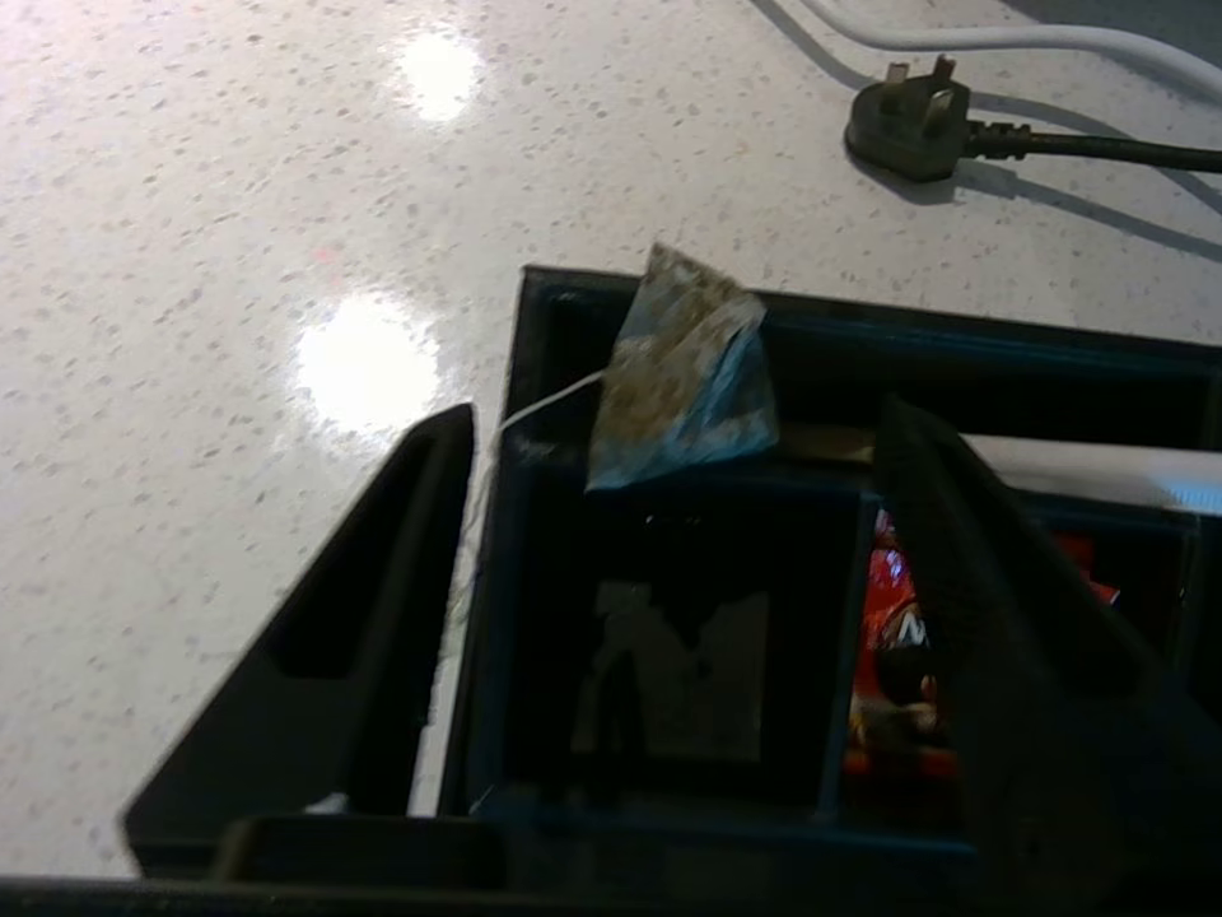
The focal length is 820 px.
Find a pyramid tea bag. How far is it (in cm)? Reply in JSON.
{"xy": [684, 369], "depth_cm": 15.9}
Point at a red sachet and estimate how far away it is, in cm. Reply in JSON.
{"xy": [898, 636], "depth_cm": 21.2}
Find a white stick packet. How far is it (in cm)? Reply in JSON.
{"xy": [1171, 482], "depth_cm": 18.3}
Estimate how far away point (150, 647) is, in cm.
24.1
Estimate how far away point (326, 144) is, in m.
0.272
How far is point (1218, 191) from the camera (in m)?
0.297
